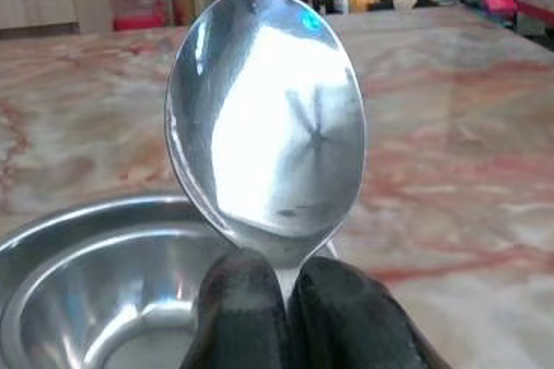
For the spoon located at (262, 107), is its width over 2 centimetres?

yep

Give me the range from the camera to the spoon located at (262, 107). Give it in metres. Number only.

0.117

